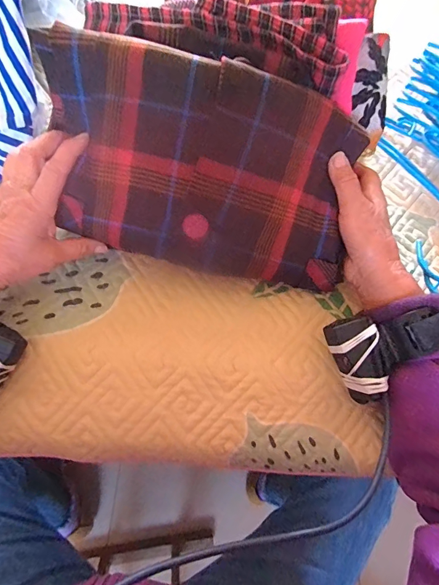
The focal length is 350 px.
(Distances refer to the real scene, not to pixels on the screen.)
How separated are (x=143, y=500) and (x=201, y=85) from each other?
91.5 cm

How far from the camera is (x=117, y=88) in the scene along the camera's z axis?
0.27 meters

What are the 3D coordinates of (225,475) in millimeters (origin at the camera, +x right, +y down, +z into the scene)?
(15, 472, 907)

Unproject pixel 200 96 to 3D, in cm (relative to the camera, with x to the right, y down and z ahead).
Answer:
(-1.5, -14.8, 26.6)

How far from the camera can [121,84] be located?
26.7cm

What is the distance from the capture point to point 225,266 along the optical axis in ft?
1.04

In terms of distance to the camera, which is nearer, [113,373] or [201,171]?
[201,171]

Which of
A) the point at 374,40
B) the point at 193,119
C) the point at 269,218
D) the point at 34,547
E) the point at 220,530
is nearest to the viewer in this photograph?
the point at 193,119

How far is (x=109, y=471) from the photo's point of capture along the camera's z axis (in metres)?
0.90

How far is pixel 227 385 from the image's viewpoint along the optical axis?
0.32 metres

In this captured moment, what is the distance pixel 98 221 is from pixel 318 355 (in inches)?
9.37

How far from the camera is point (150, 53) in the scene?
26.1cm

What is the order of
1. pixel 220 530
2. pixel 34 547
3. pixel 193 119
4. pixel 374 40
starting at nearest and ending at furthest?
pixel 193 119, pixel 374 40, pixel 34 547, pixel 220 530

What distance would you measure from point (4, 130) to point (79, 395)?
0.909 feet

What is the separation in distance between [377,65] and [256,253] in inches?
8.69

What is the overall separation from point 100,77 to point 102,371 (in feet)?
0.79

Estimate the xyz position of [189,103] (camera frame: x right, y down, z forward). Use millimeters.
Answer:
(-23, -144, 269)

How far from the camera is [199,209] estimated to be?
29.6cm

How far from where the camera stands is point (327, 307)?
35.7cm

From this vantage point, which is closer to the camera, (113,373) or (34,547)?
(113,373)

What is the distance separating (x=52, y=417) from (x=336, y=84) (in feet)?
1.23

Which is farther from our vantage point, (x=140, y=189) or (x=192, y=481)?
(x=192, y=481)

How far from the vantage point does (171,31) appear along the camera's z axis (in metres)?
0.28
